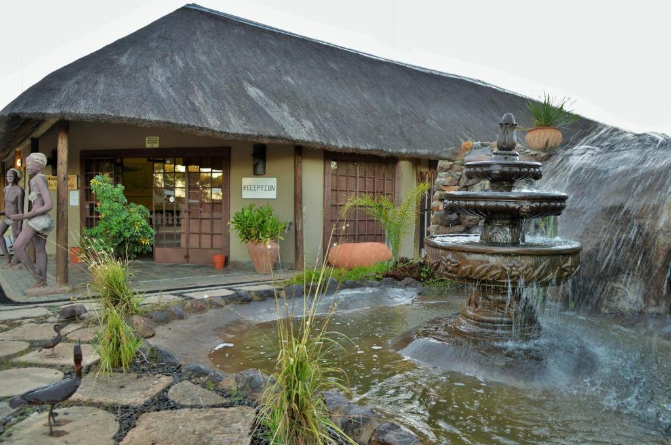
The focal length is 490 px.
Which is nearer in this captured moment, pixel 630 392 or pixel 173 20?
pixel 630 392

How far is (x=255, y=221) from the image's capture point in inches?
282

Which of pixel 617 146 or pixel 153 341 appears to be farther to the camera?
pixel 617 146

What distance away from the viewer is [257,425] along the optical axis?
2125mm

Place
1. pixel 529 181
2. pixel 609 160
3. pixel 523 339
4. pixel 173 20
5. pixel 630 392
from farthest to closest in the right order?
pixel 173 20
pixel 609 160
pixel 529 181
pixel 523 339
pixel 630 392

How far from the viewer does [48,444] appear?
1.98m

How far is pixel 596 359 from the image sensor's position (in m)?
3.38

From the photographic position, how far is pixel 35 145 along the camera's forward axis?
887 centimetres

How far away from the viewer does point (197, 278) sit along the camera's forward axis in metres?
6.73

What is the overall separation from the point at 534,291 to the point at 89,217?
7837 millimetres

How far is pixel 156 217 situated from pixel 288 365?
731 cm

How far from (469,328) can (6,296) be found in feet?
16.0

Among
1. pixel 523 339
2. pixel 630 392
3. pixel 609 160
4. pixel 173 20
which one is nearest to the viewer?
pixel 630 392

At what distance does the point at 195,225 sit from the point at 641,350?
6.85 m

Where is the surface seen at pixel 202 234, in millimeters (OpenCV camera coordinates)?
(-2322, 205, 8484)

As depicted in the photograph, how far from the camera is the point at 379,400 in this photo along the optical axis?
8.84ft

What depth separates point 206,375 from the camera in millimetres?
2803

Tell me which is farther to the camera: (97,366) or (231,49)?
(231,49)

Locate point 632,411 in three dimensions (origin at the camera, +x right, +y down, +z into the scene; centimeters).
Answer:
(157, 100, 258)

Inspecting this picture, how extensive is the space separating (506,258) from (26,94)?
6.19 m

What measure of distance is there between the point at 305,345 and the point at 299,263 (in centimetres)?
563

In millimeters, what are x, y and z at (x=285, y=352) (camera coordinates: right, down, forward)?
(-208, 541, 2021)

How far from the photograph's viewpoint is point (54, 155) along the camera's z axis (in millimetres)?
8984
